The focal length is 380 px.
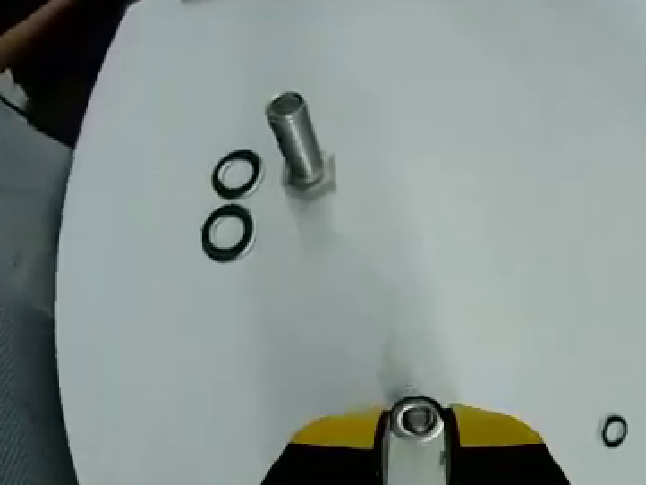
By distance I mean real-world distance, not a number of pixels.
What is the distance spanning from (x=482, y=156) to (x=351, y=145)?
82 mm

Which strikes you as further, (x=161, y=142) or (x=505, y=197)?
(x=161, y=142)

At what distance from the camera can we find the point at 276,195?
0.23 m

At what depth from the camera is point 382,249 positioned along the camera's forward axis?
8.03 inches

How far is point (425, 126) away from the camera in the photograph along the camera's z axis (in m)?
0.23

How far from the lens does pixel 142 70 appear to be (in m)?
0.31

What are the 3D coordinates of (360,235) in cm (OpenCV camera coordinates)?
(2.1, -0.4, 20.9)

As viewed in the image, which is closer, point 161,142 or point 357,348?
point 357,348

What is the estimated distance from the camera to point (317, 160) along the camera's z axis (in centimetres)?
20.1

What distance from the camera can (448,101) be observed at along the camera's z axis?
0.768ft

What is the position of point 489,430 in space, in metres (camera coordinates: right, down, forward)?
(0.040, 0.049, 0.081)

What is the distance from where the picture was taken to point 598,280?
0.17 meters

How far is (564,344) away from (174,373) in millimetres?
218

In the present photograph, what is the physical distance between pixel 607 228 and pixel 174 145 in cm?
30.0

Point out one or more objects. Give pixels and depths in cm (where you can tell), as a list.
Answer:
- tiny ring [614, 432]
- stud [416, 419]: 11.8 cm

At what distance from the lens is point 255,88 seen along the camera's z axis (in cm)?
26.7

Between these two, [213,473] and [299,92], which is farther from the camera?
[299,92]

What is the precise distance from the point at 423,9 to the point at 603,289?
0.875ft
